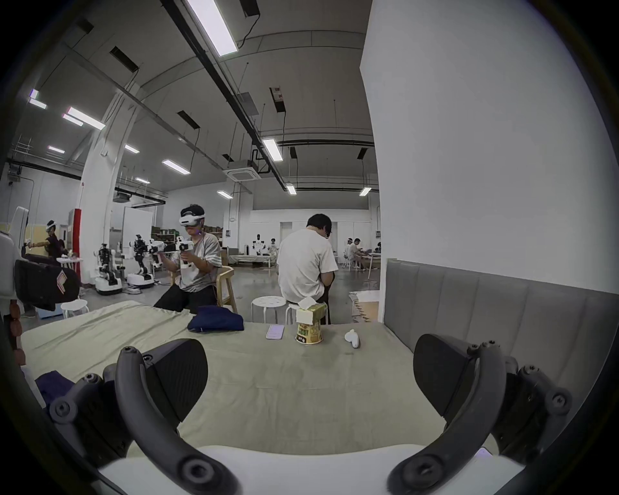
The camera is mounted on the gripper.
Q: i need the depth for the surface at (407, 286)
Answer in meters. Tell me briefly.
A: 0.73 m.
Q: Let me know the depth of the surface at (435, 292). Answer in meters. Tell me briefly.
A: 0.52 m, roughly.
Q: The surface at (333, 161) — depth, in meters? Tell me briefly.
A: I'd estimate 8.33 m.
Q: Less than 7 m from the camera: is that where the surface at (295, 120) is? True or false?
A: true
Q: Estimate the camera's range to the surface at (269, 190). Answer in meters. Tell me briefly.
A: Estimated at 8.87 m.
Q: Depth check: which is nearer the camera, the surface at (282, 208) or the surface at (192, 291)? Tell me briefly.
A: The surface at (192, 291).
